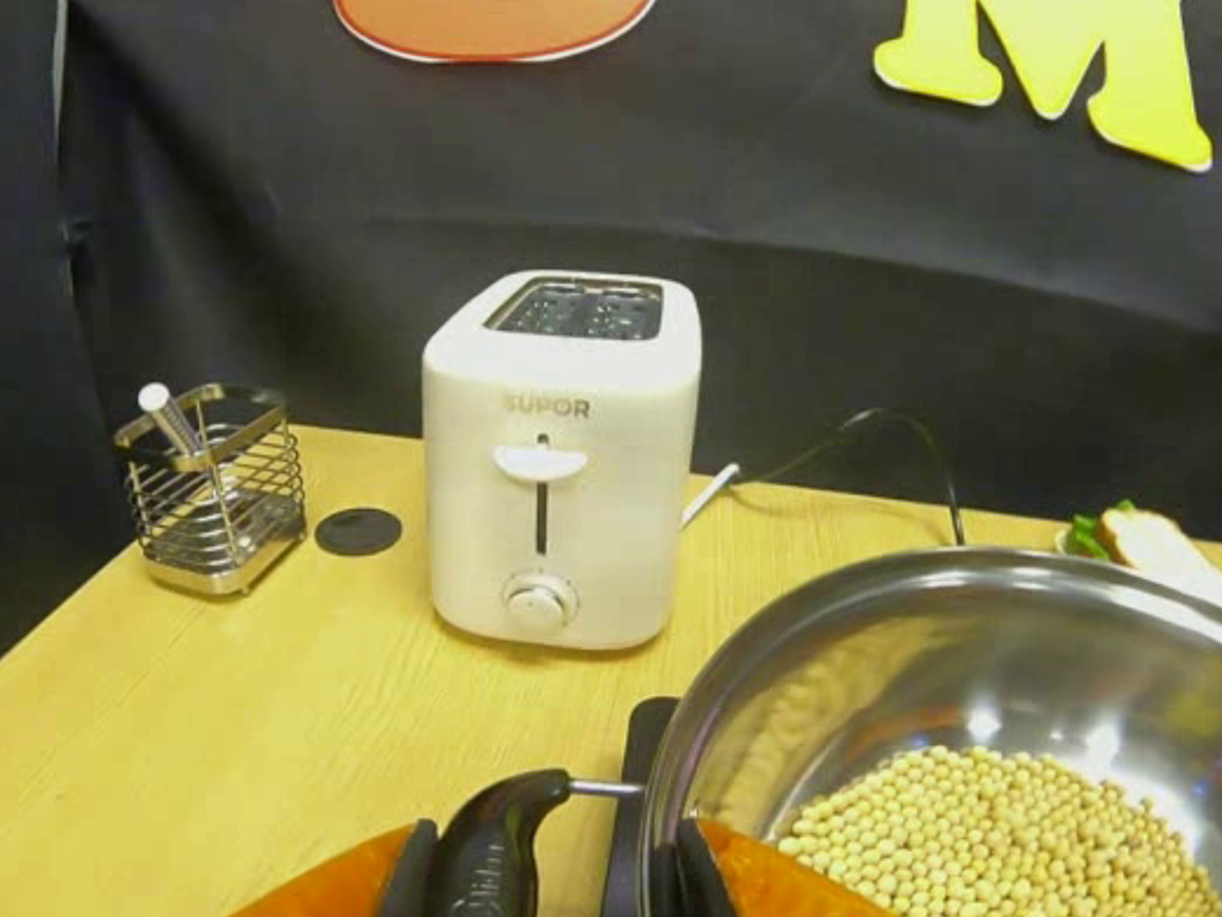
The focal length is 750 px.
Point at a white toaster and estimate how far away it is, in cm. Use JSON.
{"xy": [566, 352], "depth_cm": 29.9}
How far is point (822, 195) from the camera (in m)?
0.526
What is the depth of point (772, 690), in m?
0.201
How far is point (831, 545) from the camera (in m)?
0.471
